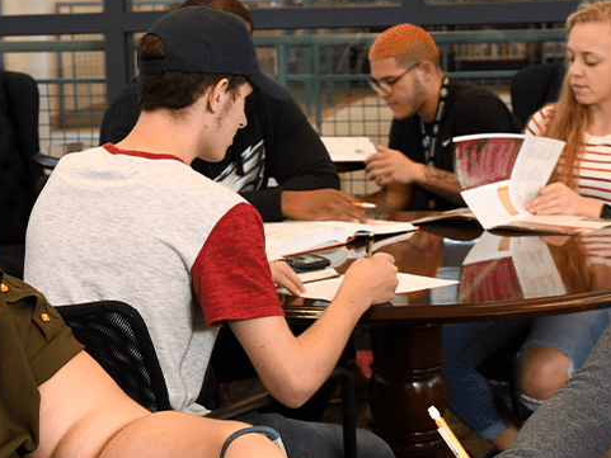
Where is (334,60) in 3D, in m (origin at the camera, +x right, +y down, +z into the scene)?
(0.11, -0.63, 4.48)

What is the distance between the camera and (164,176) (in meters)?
1.91

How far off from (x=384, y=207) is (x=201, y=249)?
165 cm

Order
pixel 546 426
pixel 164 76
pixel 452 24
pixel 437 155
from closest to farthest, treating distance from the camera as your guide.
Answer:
pixel 546 426
pixel 164 76
pixel 437 155
pixel 452 24

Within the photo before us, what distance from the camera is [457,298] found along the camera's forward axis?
2.11m

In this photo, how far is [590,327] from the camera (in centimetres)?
275

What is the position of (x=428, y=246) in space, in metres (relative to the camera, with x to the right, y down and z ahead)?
(0.27, 0.04, 2.68)

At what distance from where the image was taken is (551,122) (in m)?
3.31

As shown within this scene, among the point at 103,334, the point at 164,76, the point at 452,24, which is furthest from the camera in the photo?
the point at 452,24

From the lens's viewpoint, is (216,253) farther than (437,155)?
No

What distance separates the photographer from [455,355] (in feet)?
9.49

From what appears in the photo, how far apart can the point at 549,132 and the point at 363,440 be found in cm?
149

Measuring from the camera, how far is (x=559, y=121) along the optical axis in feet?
10.7

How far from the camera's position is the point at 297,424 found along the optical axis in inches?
82.4

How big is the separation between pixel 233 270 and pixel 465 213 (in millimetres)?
1296

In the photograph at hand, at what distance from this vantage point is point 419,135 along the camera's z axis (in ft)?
12.2

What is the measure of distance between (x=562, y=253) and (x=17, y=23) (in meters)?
2.71

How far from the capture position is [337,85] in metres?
4.51

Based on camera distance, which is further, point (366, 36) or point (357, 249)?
point (366, 36)

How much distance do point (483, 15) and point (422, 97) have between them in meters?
0.78

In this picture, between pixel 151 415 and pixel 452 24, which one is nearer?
pixel 151 415

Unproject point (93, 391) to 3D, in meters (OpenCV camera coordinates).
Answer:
(-0.25, 0.19, 1.43)

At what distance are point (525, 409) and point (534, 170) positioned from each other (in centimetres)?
57
